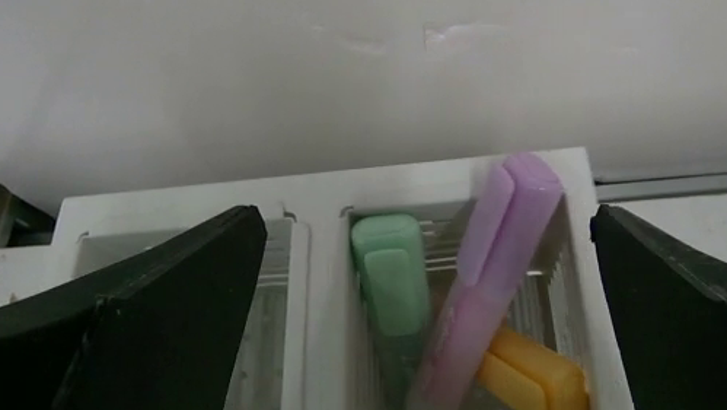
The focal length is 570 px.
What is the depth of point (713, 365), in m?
0.09
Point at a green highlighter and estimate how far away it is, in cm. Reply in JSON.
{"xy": [385, 240], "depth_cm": 18.8}
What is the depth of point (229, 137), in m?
0.31
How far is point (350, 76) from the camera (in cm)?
27.4
